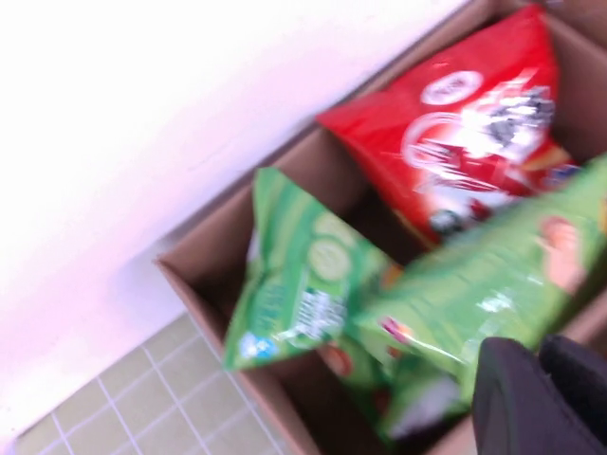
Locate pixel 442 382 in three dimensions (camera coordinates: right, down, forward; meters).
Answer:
(0.085, 0.088, 0.343)

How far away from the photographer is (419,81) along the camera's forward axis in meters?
0.379

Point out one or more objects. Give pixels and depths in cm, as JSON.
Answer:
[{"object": "long green bag", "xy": [474, 283], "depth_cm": 32.2}]

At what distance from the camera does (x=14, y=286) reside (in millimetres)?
374

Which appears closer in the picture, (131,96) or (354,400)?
(131,96)

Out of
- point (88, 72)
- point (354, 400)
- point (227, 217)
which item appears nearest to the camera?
point (88, 72)

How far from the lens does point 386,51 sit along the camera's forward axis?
15.79 inches

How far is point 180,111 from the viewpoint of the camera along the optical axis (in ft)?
1.099

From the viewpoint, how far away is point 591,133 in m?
0.416

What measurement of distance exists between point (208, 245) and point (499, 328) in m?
0.204

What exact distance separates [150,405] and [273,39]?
13.53 inches

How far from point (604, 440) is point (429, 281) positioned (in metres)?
0.239

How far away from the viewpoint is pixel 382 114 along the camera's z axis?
377mm

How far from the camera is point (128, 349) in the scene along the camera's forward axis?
529 mm

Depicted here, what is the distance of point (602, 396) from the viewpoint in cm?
8.8

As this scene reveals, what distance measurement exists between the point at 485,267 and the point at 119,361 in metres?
0.360

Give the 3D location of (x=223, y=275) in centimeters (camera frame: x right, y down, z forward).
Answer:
(-6.1, 3.2, 45.6)

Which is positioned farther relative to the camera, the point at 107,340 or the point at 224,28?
the point at 107,340
